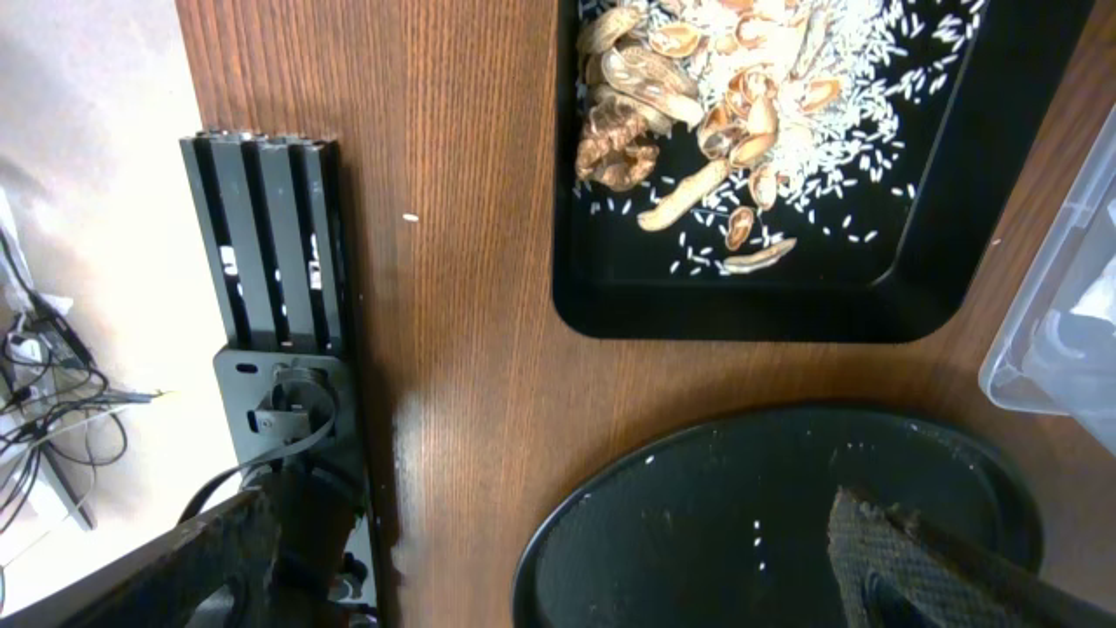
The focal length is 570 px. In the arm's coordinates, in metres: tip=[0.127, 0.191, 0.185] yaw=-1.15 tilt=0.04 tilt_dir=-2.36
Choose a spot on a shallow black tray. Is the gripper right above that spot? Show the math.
Shallow black tray: at (846, 293)
Where the gripper would land: (552, 199)
Gap right in the picture ≈ 0.153 m
Gap up in the picture ≈ -0.051 m
Picture right, in the arm's axes = (cos(yaw), sin(yaw)) = (cos(-1.15), sin(-1.15)) = (0.408, -0.913)
Picture up, in the arm's axes = (-sin(yaw), cos(yaw)) = (0.913, 0.408)
Move = gap right * picture right + gap up * picture up = 0.153 * (0.408, -0.913) + (-0.051) * (0.913, 0.408) = (0.016, -0.160) m
Target = tip + move = (0.127, 0.191) + (0.016, -0.160) = (0.143, 0.031) m
Distance to move = sqrt(0.016^2 + (-0.160)^2) = 0.161 m
Lined up (within 0.02 m)? 0.161 >= 0.02, so no
